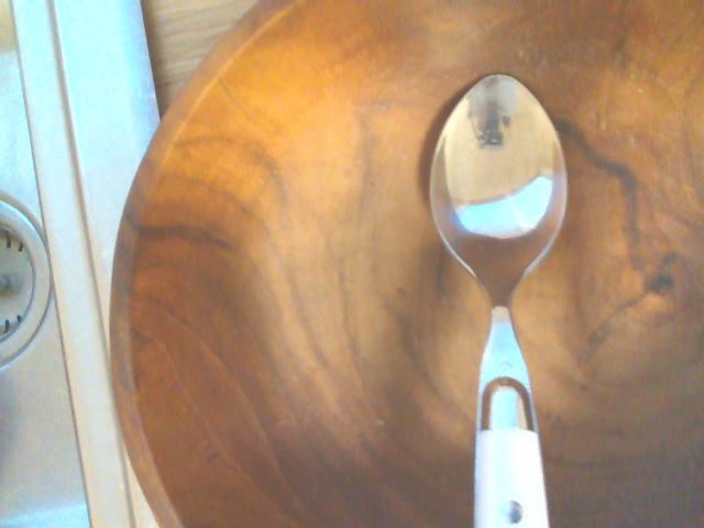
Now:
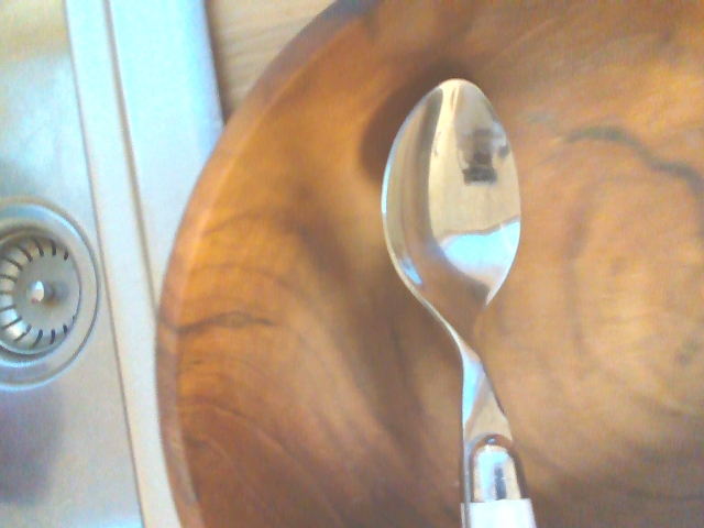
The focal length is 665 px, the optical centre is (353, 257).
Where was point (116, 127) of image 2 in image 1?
[56, 100]
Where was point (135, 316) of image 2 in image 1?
[73, 277]
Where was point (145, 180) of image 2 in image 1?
[83, 150]
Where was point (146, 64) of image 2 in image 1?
[85, 42]
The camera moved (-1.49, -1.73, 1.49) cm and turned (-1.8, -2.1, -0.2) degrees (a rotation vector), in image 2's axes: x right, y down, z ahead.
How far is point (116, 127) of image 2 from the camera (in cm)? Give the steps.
Same point in image 1: (56, 100)
Lens distortion: small
With the camera's turn undone = (56, 100) rotated by (1.8, 2.1, 0.2) degrees = (83, 79)
Disparity in y = 79 - 127 = -48 px
Pixels from centre = 79 - 257 = -178 px
Depth = (focal length · move down - pixels from centre · move ahead) / disparity = (665 · (-1.73) - (-178) · 1.49) / (-48) = (-1150.45 - (-265.22)) / (-48) = -885.23 / (-48) = 18.4 cm
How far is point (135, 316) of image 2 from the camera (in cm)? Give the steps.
Same point in image 1: (73, 277)
Lens distortion: small
With the camera's turn undone = (73, 277) rotated by (1.8, 2.1, 0.2) degrees = (101, 255)
Disparity in y = 255 - 316 = -61 px
Pixels from centre = 255 - 257 = -2 px
Depth = (focal length · move down - pixels from centre · move ahead) / disparity = (665 · (-1.73) - (-2) · 1.49) / (-61) = (-1150.45 - (-2.98)) / (-61) = -1147.47 / (-61) = 18.8 cm
